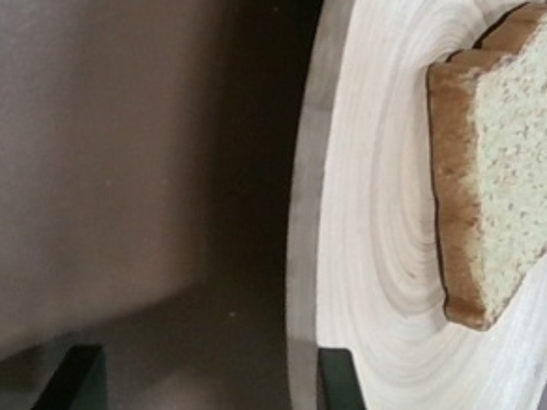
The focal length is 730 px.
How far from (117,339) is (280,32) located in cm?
9.8

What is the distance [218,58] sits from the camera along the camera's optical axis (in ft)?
0.62

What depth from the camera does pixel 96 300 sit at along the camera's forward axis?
0.557ft

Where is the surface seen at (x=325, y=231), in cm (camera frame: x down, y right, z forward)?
(0.5, 1.1, 15.8)

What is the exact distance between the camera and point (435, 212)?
29.0 centimetres

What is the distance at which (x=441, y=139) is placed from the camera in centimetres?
26.9

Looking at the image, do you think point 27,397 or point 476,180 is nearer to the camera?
point 27,397

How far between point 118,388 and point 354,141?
0.295ft

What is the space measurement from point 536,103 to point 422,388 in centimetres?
12.5

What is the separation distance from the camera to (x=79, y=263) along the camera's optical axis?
0.16 metres

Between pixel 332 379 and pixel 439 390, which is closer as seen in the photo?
pixel 332 379

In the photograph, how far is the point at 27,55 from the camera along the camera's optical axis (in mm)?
140

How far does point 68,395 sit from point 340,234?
8.7 centimetres

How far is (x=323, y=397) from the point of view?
14.9 cm

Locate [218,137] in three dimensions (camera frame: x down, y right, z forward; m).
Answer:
(-0.018, -0.015, 0.197)

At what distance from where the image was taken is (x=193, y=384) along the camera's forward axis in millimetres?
208

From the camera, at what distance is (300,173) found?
0.15 metres

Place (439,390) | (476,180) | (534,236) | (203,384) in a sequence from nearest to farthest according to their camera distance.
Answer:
(203,384) → (476,180) → (439,390) → (534,236)

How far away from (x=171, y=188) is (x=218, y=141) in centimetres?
2.1

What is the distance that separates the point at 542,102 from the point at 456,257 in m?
0.08

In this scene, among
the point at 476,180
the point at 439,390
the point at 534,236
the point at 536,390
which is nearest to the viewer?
the point at 476,180

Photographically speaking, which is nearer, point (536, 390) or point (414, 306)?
point (414, 306)

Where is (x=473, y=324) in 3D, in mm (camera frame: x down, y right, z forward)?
(49, 82, 305)
